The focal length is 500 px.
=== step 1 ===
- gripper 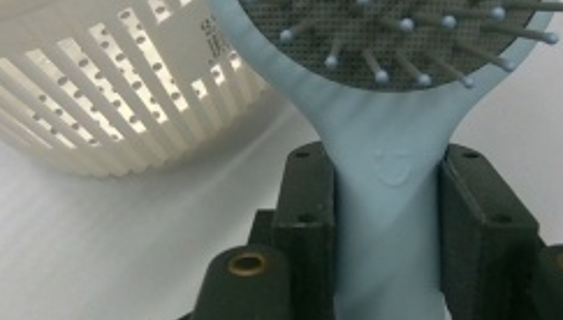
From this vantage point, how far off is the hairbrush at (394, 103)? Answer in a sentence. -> I'd estimate 8.5 cm.
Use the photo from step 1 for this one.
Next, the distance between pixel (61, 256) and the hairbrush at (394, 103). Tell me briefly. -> Looks like 16.3 cm.
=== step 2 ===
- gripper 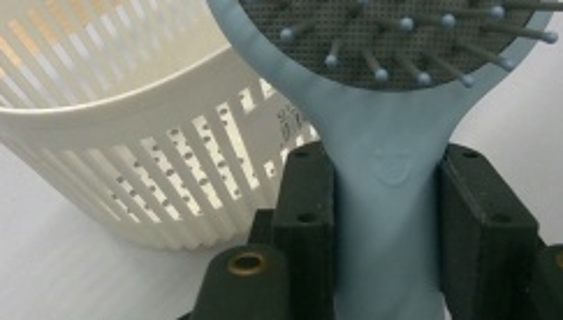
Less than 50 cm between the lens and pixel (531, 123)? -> yes
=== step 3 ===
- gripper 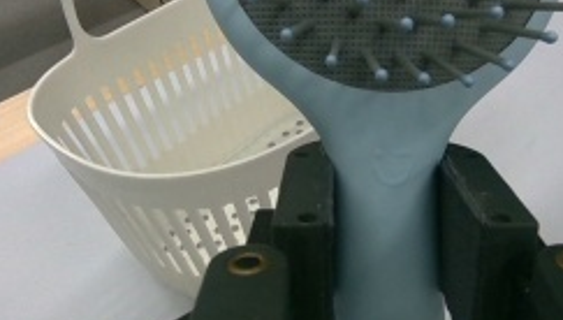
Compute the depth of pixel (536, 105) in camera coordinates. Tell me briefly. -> Depth: 30.6 cm.
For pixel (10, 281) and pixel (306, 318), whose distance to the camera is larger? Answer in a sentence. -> It's pixel (10, 281).
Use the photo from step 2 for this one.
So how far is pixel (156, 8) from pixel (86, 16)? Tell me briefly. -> Just about 3.5 cm.
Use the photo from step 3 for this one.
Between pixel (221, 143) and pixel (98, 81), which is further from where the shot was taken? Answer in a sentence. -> My answer is pixel (221, 143).
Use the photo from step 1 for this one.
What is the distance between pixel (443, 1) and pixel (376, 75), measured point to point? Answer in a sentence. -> It comes to 1.6 cm.
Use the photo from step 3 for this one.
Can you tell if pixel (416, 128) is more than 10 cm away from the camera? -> no
